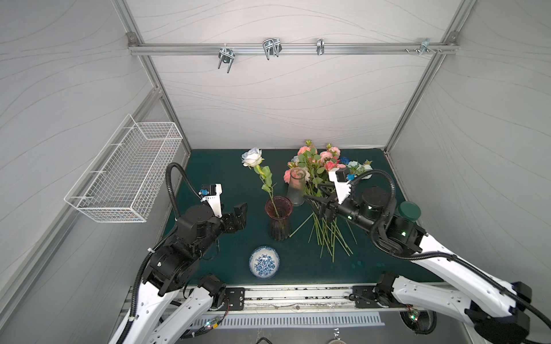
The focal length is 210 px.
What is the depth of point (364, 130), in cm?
118.3
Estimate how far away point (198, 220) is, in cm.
44.3
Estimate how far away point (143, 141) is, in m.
0.814
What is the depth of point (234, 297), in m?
0.748
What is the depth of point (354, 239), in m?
0.895
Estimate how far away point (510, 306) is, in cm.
39.5
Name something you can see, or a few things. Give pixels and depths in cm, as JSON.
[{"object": "peach pink peony spray", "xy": [290, 164], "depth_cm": 107.5}, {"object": "small pink rose spray", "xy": [307, 154], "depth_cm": 110.8}, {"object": "aluminium crossbar rail", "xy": [133, 48], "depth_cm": 79.2}, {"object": "dark red glass vase", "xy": [279, 208], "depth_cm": 80.9}, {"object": "white wire basket", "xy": [123, 187], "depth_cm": 68.5}, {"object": "blue white porcelain bowl", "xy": [264, 261], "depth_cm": 83.3}]
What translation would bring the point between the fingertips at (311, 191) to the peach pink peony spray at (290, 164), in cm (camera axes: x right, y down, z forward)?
-4.6, -8.8, 43.4
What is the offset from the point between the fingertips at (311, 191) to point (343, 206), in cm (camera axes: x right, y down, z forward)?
7.3, 3.2, -8.3
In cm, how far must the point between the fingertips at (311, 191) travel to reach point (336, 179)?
11.5
